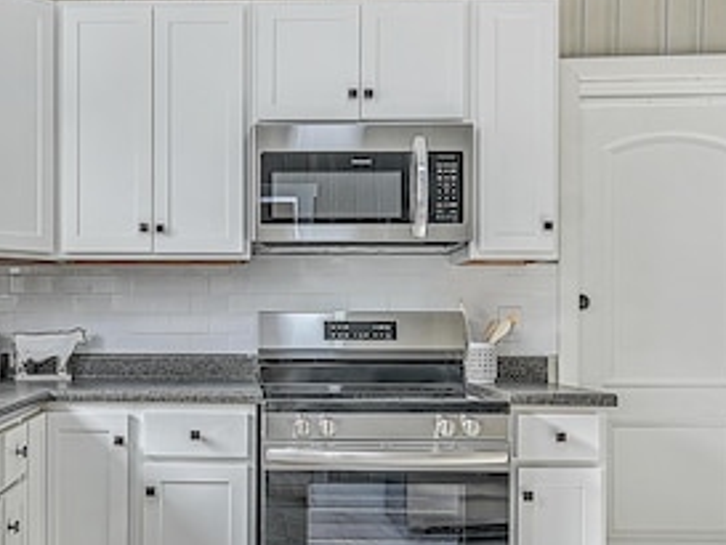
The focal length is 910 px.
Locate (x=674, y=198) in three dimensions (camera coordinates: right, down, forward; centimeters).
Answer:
(114, -27, 371)

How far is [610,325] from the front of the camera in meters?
3.65

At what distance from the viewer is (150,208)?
311cm

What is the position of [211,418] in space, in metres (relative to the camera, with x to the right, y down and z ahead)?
(-0.47, 0.45, 2.76)

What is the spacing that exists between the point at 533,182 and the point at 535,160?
0.24ft

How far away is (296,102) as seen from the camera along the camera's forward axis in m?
3.19

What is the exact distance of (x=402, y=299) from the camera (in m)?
3.47

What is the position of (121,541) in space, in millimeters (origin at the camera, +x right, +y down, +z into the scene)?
(-750, 835, 2709)

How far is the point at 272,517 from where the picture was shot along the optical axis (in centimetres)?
272

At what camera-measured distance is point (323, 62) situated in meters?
3.21

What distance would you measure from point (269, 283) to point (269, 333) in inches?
7.5

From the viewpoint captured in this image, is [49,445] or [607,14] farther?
[607,14]

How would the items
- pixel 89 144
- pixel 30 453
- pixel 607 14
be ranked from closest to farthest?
pixel 30 453, pixel 89 144, pixel 607 14

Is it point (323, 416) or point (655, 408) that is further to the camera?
point (655, 408)

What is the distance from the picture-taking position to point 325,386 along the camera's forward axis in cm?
328

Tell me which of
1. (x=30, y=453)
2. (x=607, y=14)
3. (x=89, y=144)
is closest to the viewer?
(x=30, y=453)

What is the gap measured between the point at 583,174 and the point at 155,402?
1864mm

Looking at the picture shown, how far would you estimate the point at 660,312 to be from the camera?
12.1ft

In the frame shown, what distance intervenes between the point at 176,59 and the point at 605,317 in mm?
1856

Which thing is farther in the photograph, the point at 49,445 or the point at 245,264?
the point at 245,264

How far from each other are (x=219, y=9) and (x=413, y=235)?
1024 millimetres

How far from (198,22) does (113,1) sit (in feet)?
1.16

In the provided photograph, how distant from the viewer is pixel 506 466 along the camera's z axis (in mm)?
2833
